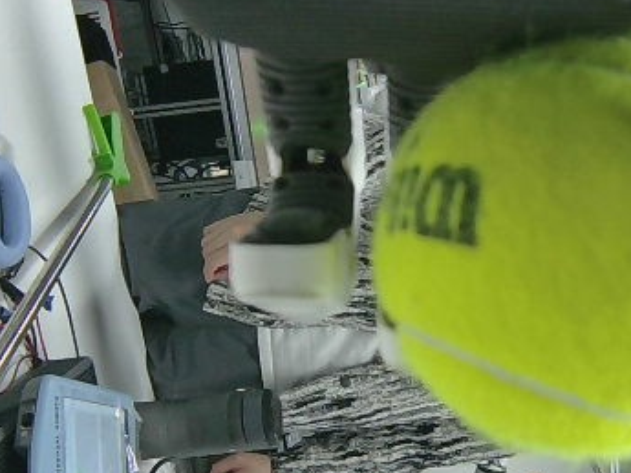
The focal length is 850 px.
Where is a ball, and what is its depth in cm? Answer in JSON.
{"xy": [567, 296], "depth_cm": 12.3}
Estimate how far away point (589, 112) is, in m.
0.113
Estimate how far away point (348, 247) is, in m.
0.188
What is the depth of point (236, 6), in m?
0.100
